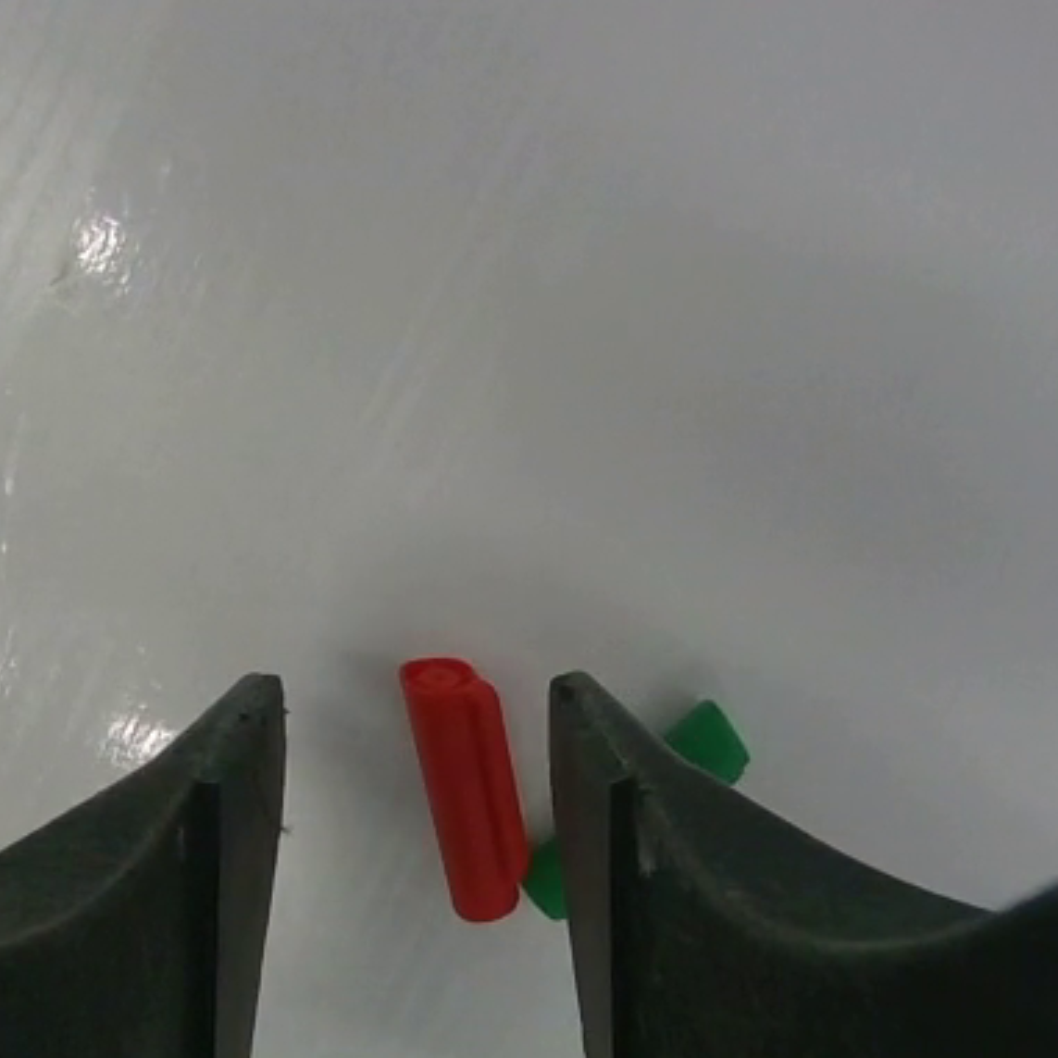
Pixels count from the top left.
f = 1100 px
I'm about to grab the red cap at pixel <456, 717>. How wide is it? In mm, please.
Looks like 13 millimeters.
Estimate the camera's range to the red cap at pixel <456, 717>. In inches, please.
Depth: 6.5 inches.
